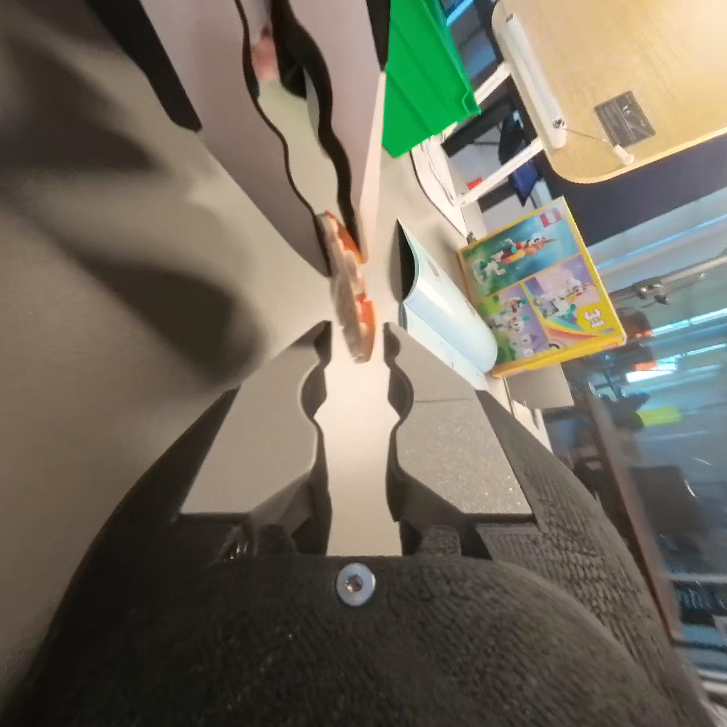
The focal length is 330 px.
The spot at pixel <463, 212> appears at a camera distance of 62.1 cm.
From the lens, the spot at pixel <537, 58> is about 43.7 cm away.
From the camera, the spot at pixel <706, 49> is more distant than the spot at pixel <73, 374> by 26.9 cm.
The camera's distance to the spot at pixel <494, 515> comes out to 6.5 cm.
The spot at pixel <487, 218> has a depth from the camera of 329.9 cm.
